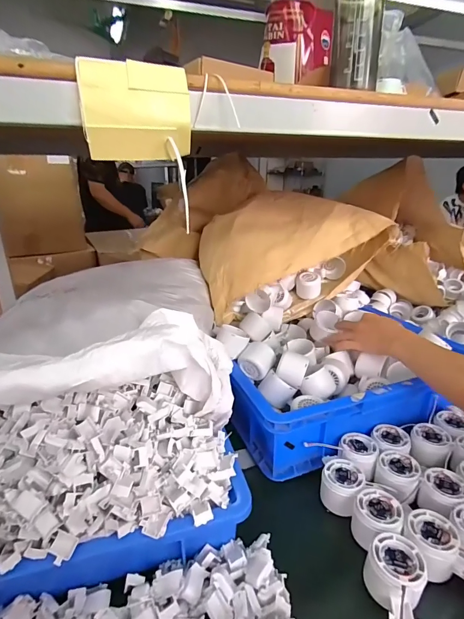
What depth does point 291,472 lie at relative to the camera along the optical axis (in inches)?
21.02

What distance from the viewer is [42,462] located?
14.99 inches

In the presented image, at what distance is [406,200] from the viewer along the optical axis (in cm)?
111.3

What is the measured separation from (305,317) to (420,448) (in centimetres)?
38.0

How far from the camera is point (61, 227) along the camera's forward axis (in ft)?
5.20

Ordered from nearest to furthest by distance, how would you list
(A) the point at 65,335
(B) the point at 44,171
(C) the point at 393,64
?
1. (A) the point at 65,335
2. (C) the point at 393,64
3. (B) the point at 44,171

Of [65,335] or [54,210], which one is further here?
[54,210]

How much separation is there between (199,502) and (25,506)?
0.590 ft

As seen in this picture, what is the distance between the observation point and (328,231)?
77.8 cm

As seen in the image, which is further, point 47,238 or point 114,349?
point 47,238

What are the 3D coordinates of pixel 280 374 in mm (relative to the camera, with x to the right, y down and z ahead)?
(83, 112, 603)

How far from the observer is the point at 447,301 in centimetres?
89.5

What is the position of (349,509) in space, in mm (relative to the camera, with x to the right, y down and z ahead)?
(154, 263, 460)

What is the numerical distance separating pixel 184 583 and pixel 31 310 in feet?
1.46

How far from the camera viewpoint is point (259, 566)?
392 mm

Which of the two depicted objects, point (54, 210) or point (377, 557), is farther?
point (54, 210)

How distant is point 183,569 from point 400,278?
0.79 m

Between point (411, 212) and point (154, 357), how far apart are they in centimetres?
104.4

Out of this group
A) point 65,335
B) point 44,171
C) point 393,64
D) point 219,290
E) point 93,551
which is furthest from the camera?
point 44,171

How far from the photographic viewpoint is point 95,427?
1.377 feet

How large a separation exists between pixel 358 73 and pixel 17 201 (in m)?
1.36

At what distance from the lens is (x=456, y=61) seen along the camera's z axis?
133.9 centimetres

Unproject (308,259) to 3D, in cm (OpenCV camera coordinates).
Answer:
(16.3, -10.8, 74.8)
